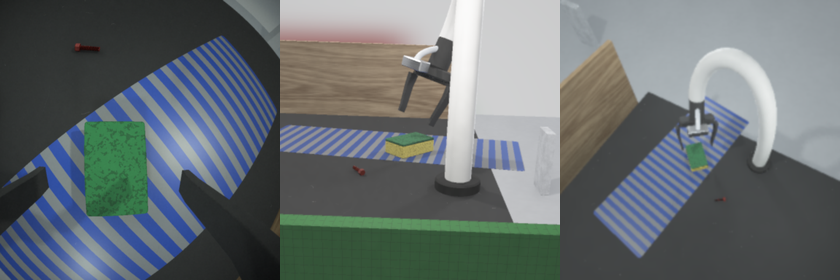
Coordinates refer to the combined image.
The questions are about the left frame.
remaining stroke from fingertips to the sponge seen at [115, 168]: 5 centimetres
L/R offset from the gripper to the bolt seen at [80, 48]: 6 centimetres to the left
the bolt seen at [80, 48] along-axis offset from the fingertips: 14 centimetres
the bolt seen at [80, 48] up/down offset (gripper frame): 15 centimetres up
